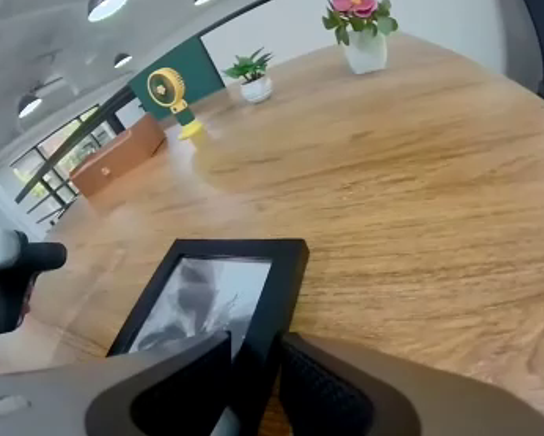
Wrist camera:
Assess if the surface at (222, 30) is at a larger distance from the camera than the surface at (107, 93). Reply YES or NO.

NO

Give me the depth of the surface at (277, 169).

~9.1 inches

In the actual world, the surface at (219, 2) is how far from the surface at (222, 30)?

~230.5 inches

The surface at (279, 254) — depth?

~5.5 inches

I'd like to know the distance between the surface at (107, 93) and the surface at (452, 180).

~278.3 inches

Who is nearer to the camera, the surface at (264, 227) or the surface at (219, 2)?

The surface at (264, 227)

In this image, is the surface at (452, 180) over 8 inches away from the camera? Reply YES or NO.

NO

